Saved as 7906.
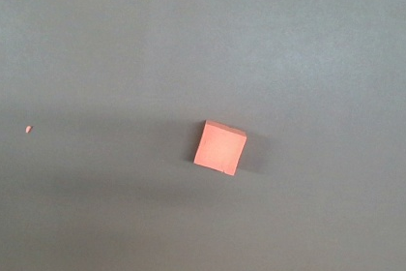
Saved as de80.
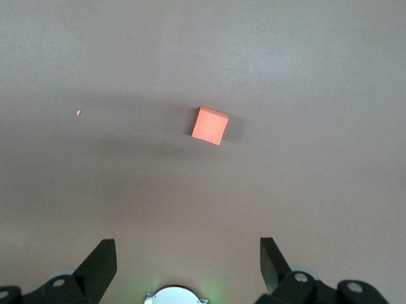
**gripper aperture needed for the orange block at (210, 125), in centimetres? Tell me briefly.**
I'd say 6.3 centimeters.

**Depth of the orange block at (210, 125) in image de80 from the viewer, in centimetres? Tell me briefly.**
Approximately 51.6 centimeters.

